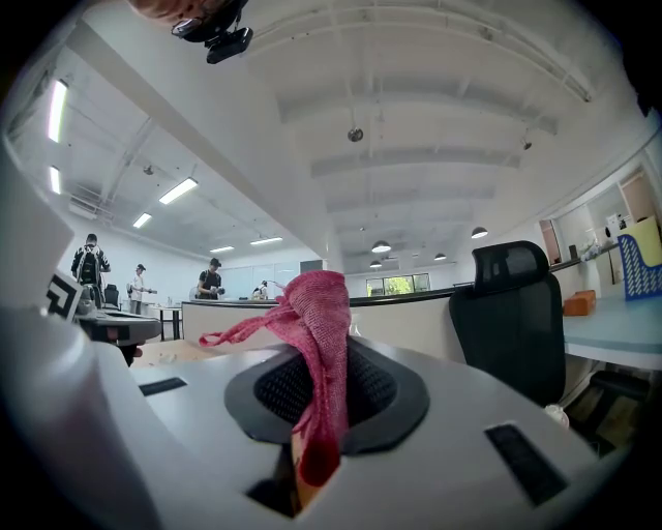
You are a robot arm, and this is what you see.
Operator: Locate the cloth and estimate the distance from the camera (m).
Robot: 322,307, 0.10 m
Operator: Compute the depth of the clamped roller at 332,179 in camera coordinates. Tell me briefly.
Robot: I don't see the clamped roller anywhere in the frame.
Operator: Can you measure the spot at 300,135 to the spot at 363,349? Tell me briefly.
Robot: My estimate is 3.07 m.
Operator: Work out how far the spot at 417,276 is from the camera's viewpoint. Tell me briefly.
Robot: Somewhere near 5.67 m.
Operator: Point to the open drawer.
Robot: This photo doesn't show any open drawer.
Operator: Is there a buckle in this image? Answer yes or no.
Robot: No.
